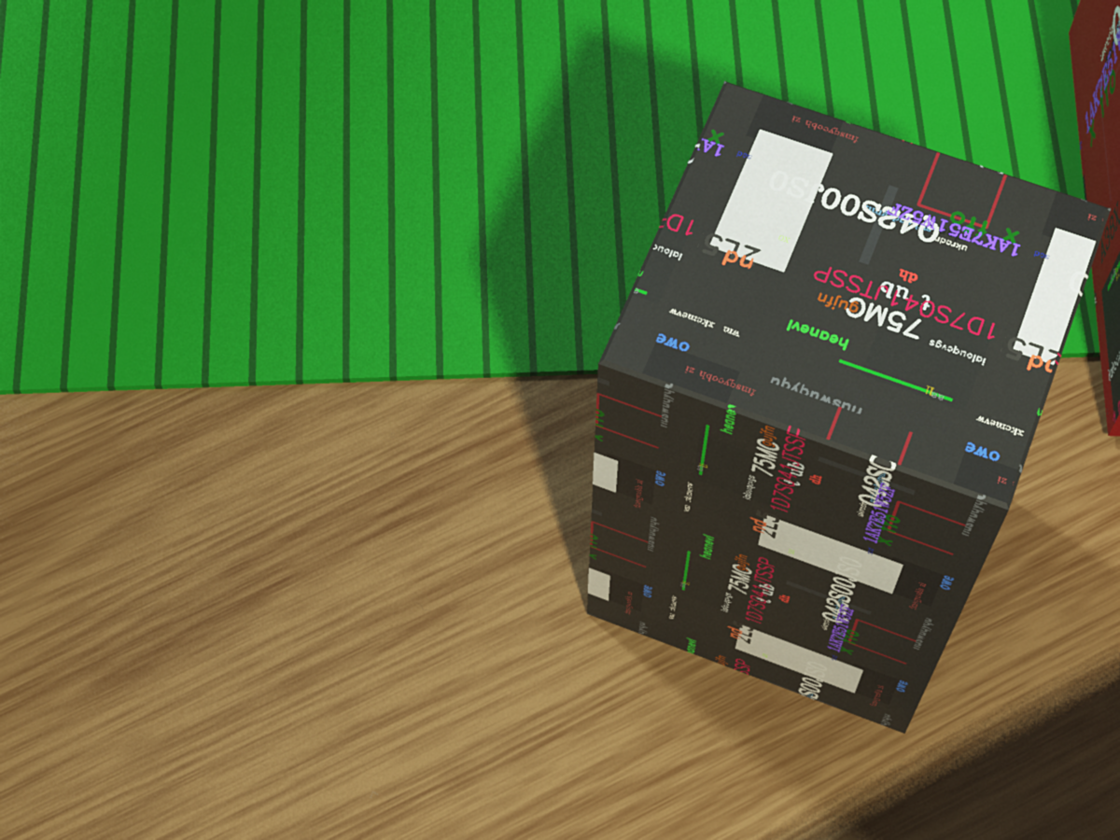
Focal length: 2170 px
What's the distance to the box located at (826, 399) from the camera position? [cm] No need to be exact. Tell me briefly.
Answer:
Close to 40cm.
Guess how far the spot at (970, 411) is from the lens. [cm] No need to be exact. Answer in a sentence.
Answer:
I'd say 40cm.
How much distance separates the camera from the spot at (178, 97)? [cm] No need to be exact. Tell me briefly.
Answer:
About 58cm from the camera.
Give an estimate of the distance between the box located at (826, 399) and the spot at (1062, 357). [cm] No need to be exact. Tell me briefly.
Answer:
Approximately 17cm.
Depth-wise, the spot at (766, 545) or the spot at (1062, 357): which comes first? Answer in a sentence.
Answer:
That's the spot at (766, 545).
